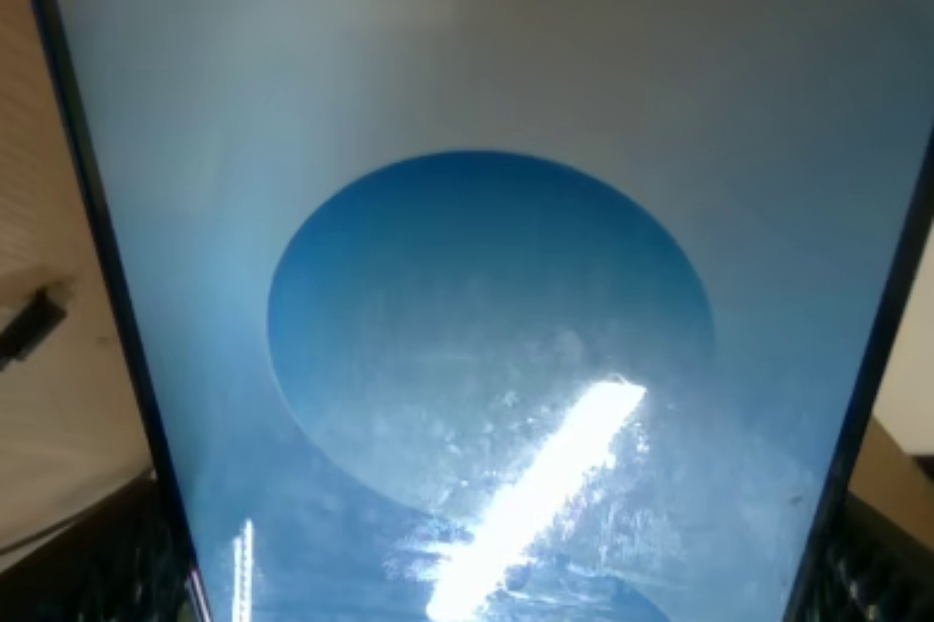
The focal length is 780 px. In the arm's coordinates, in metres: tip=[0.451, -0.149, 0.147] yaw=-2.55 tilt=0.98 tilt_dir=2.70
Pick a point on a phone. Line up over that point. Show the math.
Phone: pixel (513, 82)
Going straight down, the gripper lands at: (494, 527)
Gap right in the image ≈ 0.023 m
Gap up in the image ≈ 0.043 m
Image right, in the arm's axes = (cos(yaw), sin(yaw)) = (cos(-2.55), sin(-2.55)) = (-0.830, -0.558)
Image up, in the arm's axes = (-sin(yaw), cos(yaw)) = (0.558, -0.830)
Move = gap right * image right + gap up * image up = 0.023 * (-0.830, -0.558) + 0.043 * (0.558, -0.830) = (0.005, -0.049) m
Target = tip + move = (0.451, -0.149) + (0.005, -0.049) = (0.456, -0.198) m
Length of the move = sqrt(0.005^2 + (-0.049)^2) = 0.049 m
Lined up before the move (within 0.02 m)? 0.049 >= 0.02, so no
